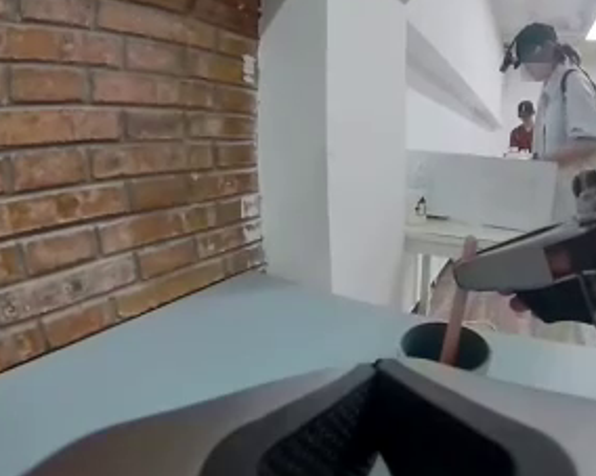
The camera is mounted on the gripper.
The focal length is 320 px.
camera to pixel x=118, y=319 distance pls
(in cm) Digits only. 50.9
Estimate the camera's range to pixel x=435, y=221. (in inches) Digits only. 40.3
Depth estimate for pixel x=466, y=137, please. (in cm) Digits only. 251.3
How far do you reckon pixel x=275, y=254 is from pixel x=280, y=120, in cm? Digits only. 30.3
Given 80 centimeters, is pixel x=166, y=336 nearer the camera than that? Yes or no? Yes.
